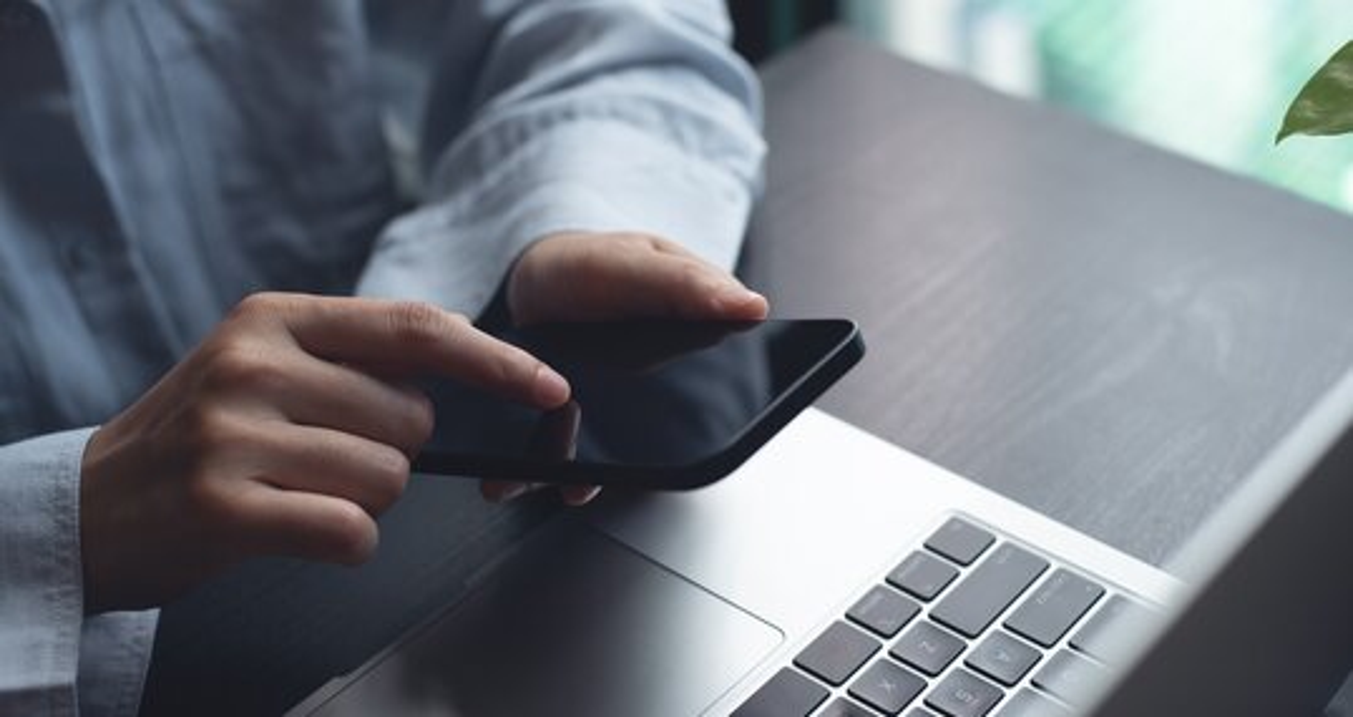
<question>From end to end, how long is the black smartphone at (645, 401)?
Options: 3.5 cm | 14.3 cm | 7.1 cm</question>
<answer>14.3 cm</answer>
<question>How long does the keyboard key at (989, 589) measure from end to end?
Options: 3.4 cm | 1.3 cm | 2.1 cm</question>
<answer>3.4 cm</answer>
